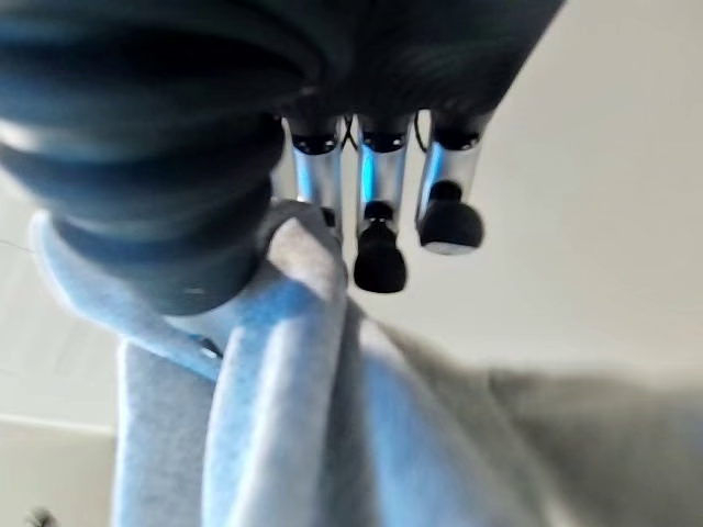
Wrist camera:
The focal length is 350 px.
Depth reading at the spot at (369, 135)? -> 0.123 metres.
what depth is the spot at (494, 483) at -> 0.107 metres.
Can you measure the spot at (494, 483) to the spot at (369, 135)? -> 0.121 metres.
The spot at (459, 387) and the spot at (183, 254): which one is nearer to the camera? -> The spot at (183, 254).
